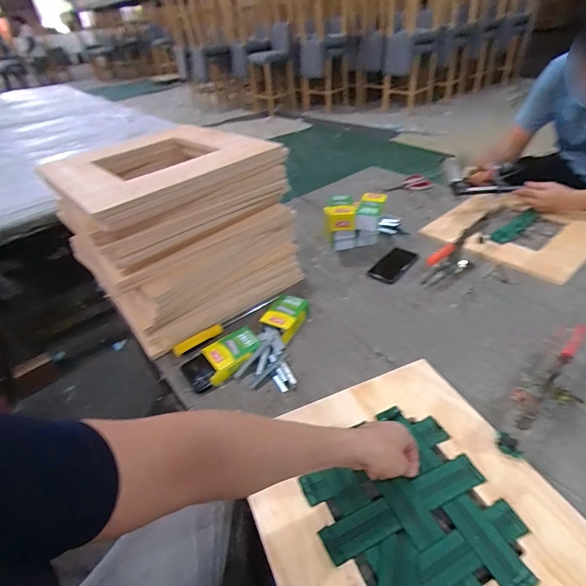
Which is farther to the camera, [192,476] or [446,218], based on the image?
[446,218]

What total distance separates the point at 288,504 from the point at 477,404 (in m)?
0.384

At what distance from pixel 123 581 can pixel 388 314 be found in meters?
0.669

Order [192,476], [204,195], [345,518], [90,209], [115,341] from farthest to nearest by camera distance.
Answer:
[115,341]
[204,195]
[90,209]
[345,518]
[192,476]

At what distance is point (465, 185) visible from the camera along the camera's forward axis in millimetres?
1124

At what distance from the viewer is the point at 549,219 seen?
1117mm

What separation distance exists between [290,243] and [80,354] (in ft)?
4.000

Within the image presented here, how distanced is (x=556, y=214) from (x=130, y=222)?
47.57 inches

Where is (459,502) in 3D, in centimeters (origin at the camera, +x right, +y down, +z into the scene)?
(23.7, 29.9, 52.0)

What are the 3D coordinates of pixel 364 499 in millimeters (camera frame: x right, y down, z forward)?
(105, 302, 533)

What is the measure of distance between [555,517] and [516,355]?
312mm

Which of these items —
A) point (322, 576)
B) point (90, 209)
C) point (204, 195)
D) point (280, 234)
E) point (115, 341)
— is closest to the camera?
point (322, 576)

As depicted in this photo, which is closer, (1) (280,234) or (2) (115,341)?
(1) (280,234)

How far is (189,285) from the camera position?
0.769m

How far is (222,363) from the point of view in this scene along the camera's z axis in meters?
0.745

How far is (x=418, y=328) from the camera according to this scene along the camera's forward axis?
31.88 inches

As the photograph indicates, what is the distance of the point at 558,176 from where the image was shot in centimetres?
128.3

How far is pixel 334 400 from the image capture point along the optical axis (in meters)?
0.673

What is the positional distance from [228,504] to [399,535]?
256 millimetres

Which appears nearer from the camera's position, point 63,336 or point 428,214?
point 428,214

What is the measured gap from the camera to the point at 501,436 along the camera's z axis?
0.576m

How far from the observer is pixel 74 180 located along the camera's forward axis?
0.758 meters

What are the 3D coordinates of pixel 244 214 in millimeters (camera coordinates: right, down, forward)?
(-112, -183, 849)
